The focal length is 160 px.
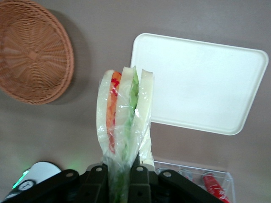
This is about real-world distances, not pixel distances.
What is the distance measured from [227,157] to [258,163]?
107 millimetres

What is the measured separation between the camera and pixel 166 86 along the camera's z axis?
1.679 ft

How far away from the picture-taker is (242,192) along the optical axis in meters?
0.605

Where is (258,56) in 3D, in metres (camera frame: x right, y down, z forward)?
(0.344, -0.133, 0.462)

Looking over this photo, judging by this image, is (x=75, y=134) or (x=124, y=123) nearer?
(x=124, y=123)

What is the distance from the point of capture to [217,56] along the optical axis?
0.472m

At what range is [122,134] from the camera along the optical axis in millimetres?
126

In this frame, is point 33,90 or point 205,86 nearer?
point 205,86

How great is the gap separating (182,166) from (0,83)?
668 millimetres

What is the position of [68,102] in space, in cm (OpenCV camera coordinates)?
(-23.5, -0.3, 56.5)

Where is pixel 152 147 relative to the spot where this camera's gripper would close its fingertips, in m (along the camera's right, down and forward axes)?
(0.071, 0.105, 0.422)

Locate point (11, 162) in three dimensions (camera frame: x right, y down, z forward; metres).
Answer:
(-0.514, 0.241, 0.672)

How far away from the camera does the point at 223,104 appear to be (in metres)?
0.512

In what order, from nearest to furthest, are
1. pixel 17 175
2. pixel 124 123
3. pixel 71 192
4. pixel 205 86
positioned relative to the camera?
pixel 71 192 → pixel 124 123 → pixel 205 86 → pixel 17 175

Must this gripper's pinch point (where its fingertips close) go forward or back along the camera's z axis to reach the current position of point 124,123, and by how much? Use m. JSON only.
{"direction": "back", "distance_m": 0.035}

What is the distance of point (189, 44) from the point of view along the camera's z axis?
0.470 meters

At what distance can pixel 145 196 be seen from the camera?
8.4 cm

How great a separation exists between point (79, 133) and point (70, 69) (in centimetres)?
24.8

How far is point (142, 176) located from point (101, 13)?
1.597 feet

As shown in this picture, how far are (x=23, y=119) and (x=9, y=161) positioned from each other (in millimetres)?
216

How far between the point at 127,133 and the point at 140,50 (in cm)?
40.3

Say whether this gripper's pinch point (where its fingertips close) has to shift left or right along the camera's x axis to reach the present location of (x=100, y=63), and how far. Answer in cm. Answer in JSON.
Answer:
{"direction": "left", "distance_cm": 10.2}

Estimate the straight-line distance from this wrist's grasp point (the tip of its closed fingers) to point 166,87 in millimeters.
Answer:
379

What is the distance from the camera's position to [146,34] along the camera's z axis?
47.2cm

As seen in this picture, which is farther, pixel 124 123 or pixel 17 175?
pixel 17 175

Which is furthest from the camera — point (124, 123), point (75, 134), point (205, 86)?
point (75, 134)

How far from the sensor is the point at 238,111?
1.687 feet
